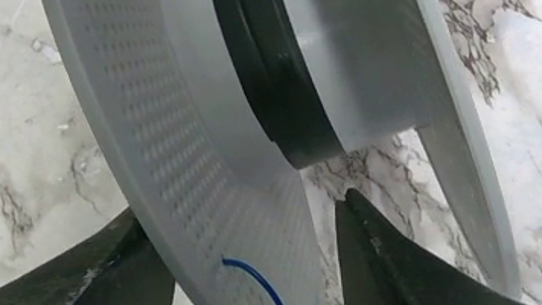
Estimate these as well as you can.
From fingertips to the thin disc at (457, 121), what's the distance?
5.8 centimetres.
